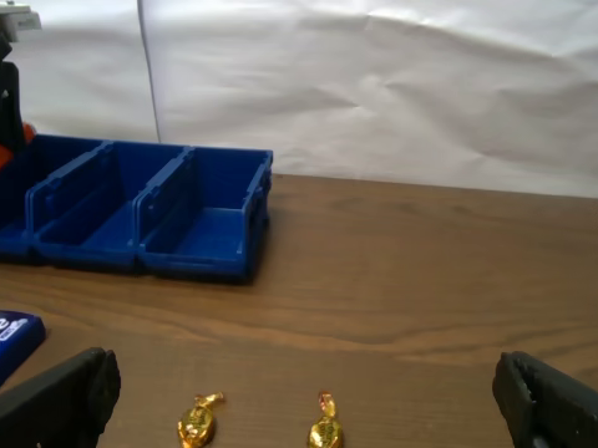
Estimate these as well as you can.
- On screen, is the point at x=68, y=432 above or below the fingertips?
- The point at x=68, y=432 appears below the fingertips in the image.
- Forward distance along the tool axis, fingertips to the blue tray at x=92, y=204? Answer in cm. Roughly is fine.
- Approximately 32 centimeters.
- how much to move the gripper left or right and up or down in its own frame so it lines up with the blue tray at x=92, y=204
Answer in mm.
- You'd move 242 millimeters to the left and 112 millimeters down.
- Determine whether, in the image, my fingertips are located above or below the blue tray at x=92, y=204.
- The fingertips appear below the blue tray at x=92, y=204 in the image.
